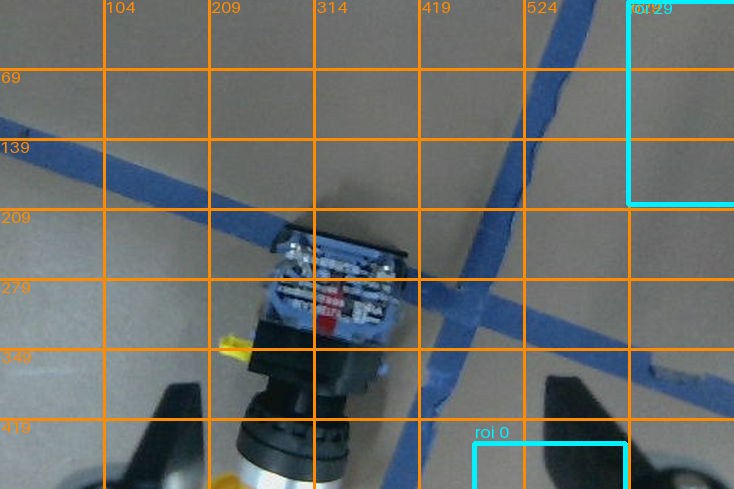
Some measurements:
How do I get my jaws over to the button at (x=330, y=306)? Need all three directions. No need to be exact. 1 centimetre to the left, then 2 centimetres up, then 1 centimetre forward
